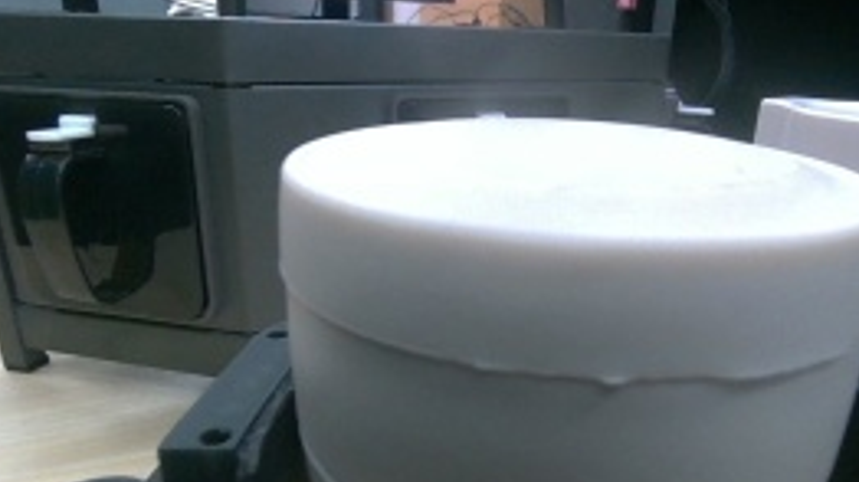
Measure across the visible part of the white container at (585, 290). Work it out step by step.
Actual size ≈ 5.4 cm
Edges: (293, 358), (848, 409)
Size in the image = √((848 - 293)² + (409 - 358)²) = 557 px
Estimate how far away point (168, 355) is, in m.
0.251
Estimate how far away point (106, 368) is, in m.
0.280
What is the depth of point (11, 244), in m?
0.268
